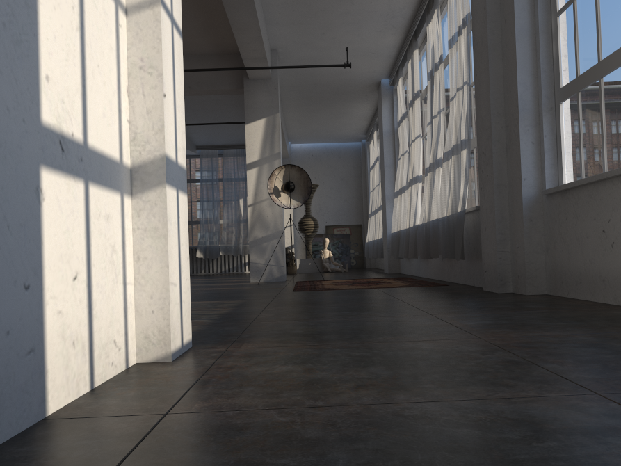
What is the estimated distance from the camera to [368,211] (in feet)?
61.9

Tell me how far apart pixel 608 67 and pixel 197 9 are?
6.31m

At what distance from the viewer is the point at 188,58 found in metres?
10.8

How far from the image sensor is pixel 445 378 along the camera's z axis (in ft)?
6.03

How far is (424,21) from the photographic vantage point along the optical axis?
9107mm

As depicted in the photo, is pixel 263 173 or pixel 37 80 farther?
pixel 263 173

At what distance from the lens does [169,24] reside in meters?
2.57

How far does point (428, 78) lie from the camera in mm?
8807

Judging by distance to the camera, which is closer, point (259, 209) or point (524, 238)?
point (524, 238)

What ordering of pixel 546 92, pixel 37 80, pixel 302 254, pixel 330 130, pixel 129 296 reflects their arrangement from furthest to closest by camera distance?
pixel 302 254 → pixel 330 130 → pixel 546 92 → pixel 129 296 → pixel 37 80

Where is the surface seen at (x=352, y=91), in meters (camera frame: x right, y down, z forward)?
(0.91, -3.08, 13.43)

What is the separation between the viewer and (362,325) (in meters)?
3.32

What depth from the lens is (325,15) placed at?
9.21m

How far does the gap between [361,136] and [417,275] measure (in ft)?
29.1

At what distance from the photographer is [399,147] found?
1203 cm

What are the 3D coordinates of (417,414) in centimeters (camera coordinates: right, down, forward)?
(25, 43, 144)

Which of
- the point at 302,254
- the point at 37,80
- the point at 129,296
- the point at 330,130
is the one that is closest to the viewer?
the point at 37,80

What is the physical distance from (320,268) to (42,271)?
14.4m

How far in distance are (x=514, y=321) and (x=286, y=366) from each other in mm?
1571

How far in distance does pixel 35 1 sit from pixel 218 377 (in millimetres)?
1207

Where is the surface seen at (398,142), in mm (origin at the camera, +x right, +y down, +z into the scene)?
(1794, -1857, 12582)

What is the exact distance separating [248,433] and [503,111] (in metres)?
4.84

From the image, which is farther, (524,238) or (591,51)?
(524,238)
